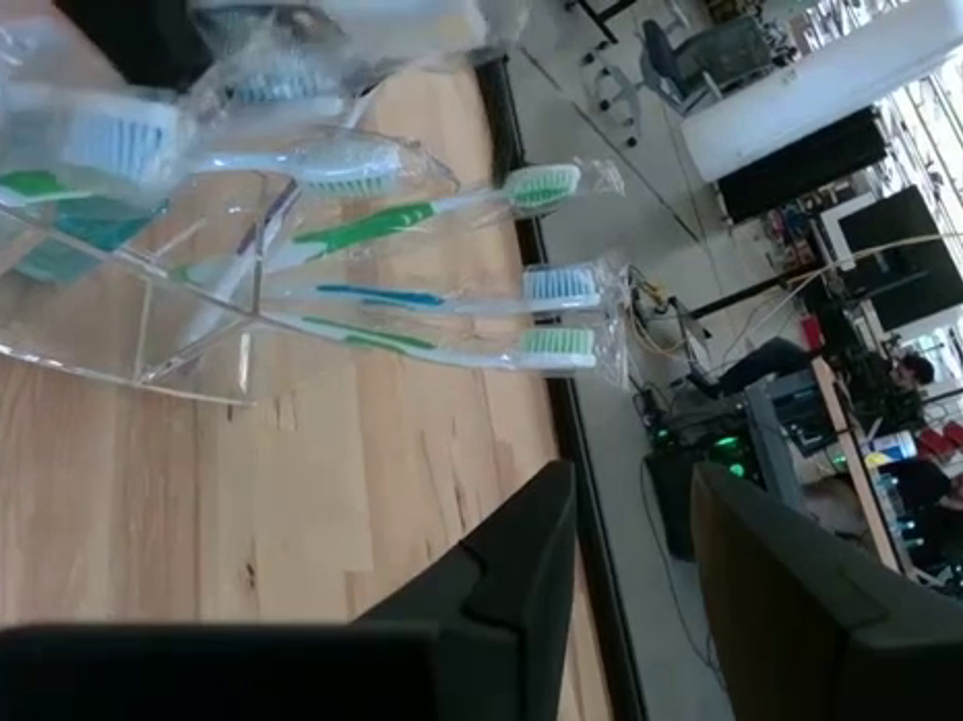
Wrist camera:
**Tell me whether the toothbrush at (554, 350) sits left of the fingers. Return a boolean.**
True

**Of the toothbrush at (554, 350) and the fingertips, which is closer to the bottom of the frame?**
The fingertips are closer to the bottom edge than the toothbrush at (554, 350).

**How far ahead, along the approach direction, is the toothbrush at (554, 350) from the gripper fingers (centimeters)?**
Still 14.5 centimeters.

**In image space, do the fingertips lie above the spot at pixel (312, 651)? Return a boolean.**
True.

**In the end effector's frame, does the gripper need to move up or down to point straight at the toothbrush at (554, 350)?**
It's down in the gripper's frame.

